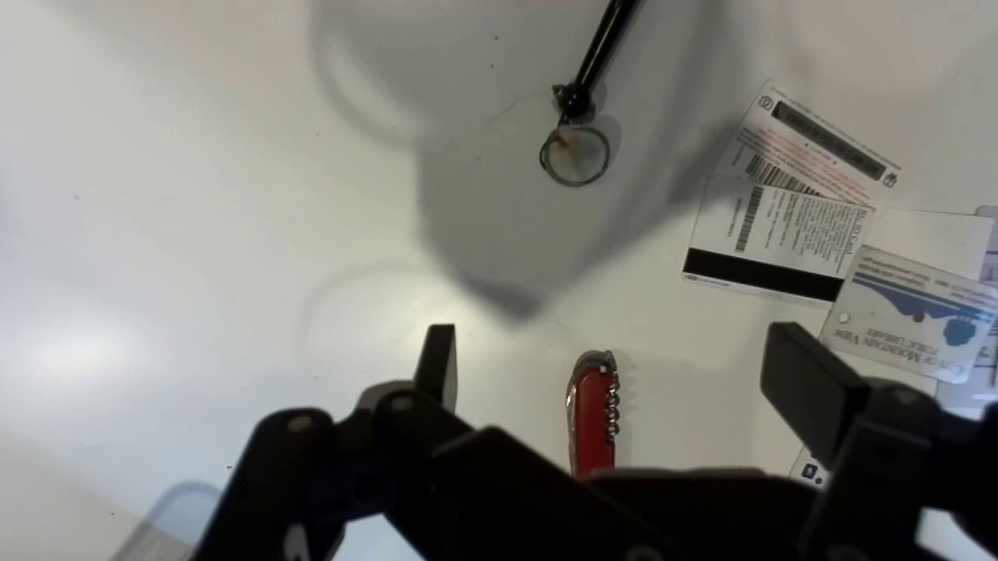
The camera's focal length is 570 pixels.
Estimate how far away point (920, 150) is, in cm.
27.3
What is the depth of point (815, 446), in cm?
13.4
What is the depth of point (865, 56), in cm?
26.2
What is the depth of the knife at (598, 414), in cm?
29.1
